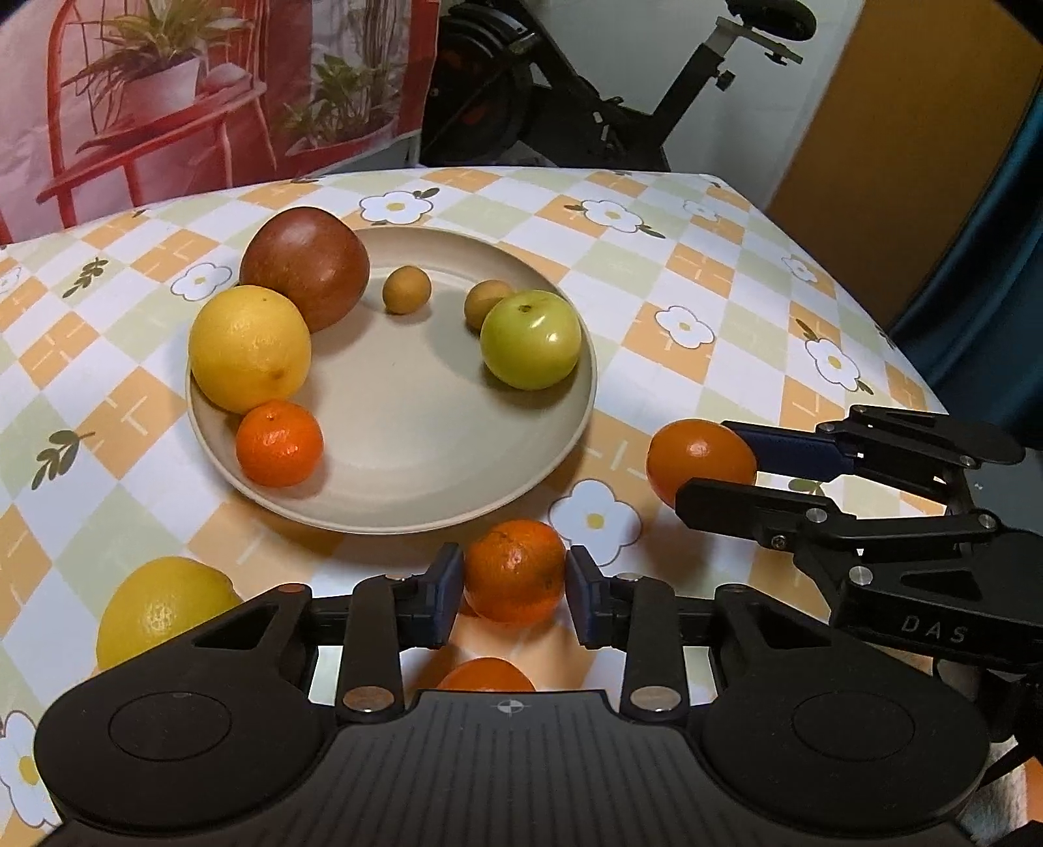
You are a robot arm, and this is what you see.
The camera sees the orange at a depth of 159 millimetres.
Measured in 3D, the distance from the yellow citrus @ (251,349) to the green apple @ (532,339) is 120 millimetres.
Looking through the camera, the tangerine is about 149 millimetres away.
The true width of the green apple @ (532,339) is 48 millimetres.
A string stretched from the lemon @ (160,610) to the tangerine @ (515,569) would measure 112 millimetres.
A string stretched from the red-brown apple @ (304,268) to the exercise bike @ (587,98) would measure 915 millimetres.
